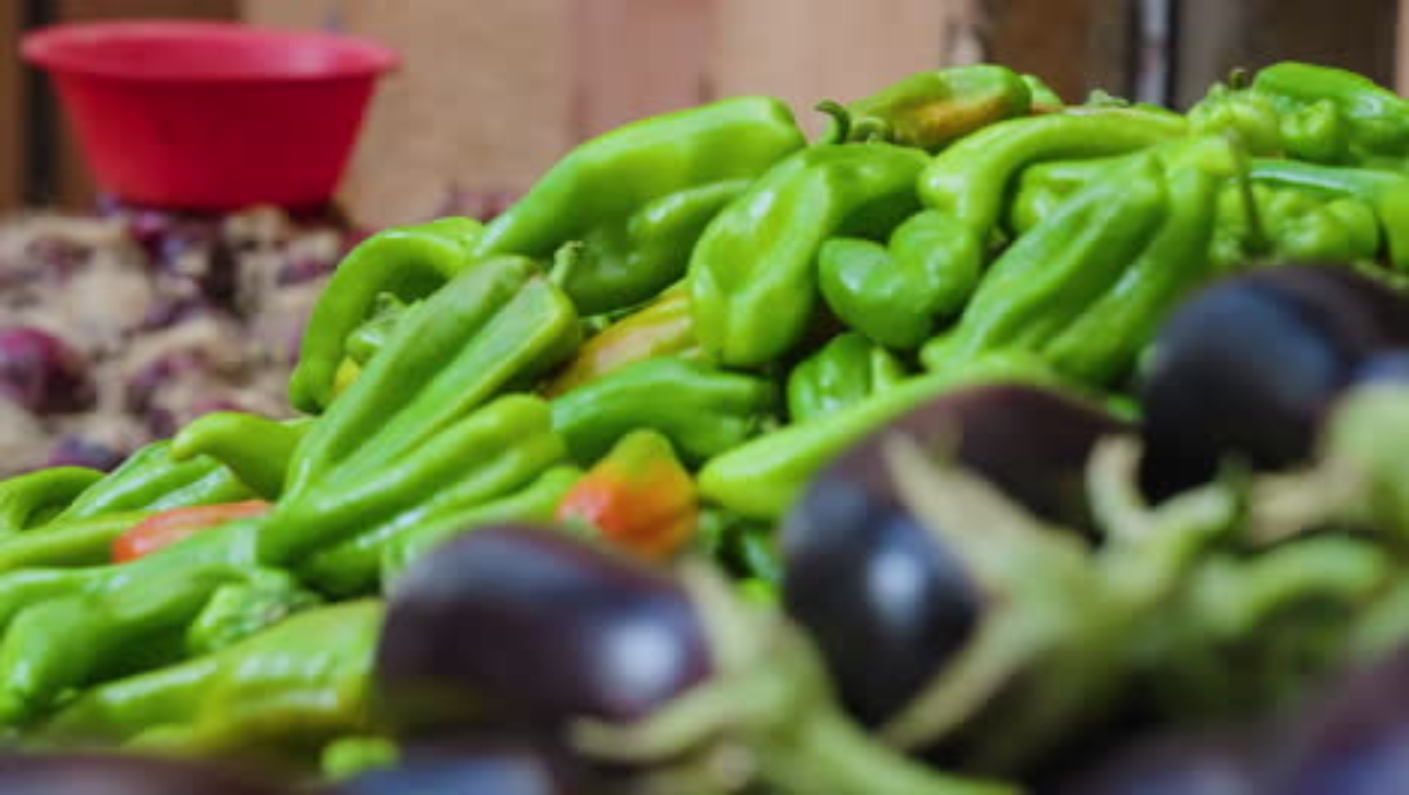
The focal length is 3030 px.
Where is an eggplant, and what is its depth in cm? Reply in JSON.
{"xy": [904, 561], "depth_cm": 95.1}
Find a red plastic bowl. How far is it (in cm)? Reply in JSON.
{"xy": [212, 109], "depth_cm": 221.3}
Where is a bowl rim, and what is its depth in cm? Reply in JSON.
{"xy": [182, 28], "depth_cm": 239.0}
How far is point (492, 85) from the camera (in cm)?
286.0
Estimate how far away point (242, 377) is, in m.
2.091
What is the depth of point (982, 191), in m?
1.218
